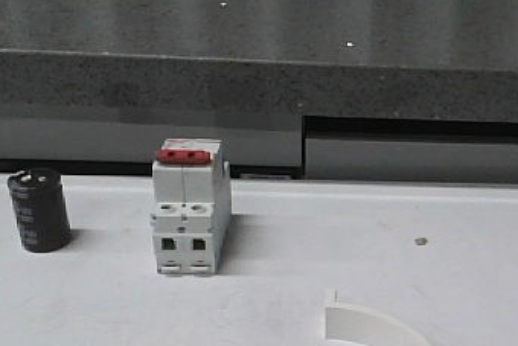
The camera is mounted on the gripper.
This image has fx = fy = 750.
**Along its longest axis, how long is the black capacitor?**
5.2 cm

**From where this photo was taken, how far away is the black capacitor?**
46.5 cm

